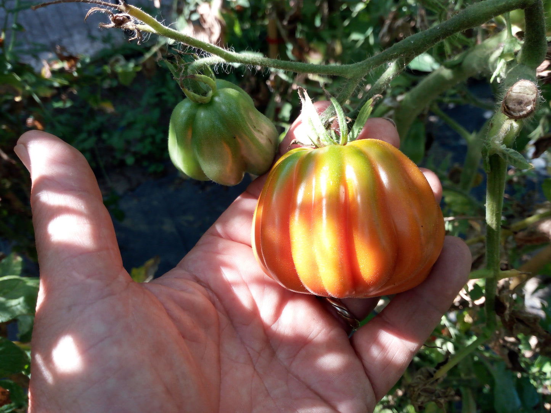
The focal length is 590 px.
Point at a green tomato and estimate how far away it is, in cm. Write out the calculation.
Location: (221, 136)
Endpoints: (168, 133), (278, 140)
Span in pixels = √((278 − 168)² + (140 − 133)²) = 110 px
Actual span ≈ 5.3 cm
Depth = focal length × actual span ÷ span in pixels = 590 × 5.3 ÷ 110 = 28.4 cm
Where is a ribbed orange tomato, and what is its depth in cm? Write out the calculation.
Location: (346, 222)
Endpoints: (254, 218), (442, 223)
Span in pixels = √((442 − 254)² + (223 − 218)²) = 188 px
Actual span ≈ 7.7 cm
Depth = focal length × actual span ÷ span in pixels = 590 × 7.7 ÷ 188 = 24.2 cm
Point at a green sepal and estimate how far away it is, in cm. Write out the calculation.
Location: (314, 122)
Endpoints: (299, 87), (324, 146)
Span in pixels = √((324 − 299)² + (146 − 87)²) = 64 px
Actual span ≈ 2.8 cm
Depth = focal length × actual span ÷ span in pixels = 590 × 2.8 ÷ 64 = 25.8 cm
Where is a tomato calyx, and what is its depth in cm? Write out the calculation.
Location: (328, 127)
Endpoints: (291, 143), (366, 120)
Span in pixels = √((366 − 291)² + (143 − 120)²) = 78 px
Actual span ≈ 3.4 cm
Depth = focal length × actual span ÷ span in pixels = 590 × 3.4 ÷ 78 = 25.7 cm
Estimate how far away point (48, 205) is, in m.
0.251
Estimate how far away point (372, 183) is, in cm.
23.7
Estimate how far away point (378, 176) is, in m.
0.239
